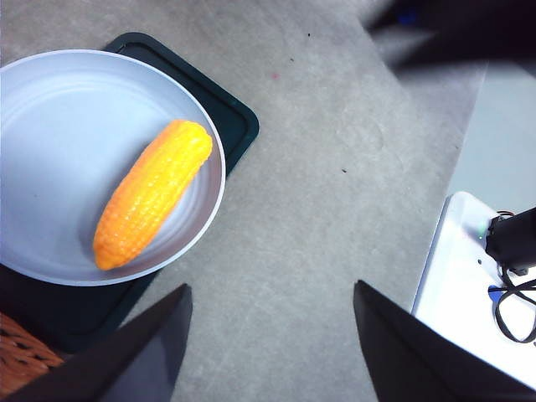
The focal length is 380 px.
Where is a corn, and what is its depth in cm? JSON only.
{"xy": [152, 192], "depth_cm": 28.9}
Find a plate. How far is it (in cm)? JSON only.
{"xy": [49, 109], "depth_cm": 32.5}
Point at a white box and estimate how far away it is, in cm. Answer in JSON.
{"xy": [469, 286], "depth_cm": 42.8}
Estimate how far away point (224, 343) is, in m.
0.32
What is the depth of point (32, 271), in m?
0.26
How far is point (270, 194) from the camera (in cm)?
38.2
